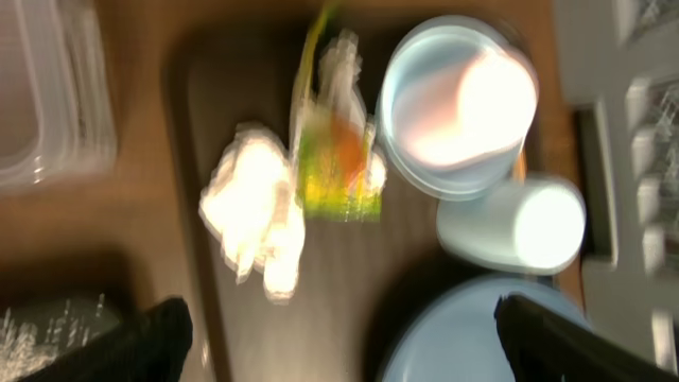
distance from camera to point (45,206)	22.2cm
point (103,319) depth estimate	22.9cm
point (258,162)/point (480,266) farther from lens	Point (480,266)
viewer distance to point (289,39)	25.8cm
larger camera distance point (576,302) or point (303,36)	Point (576,302)
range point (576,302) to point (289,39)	35.4cm
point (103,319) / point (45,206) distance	8.4cm
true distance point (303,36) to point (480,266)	24.1cm
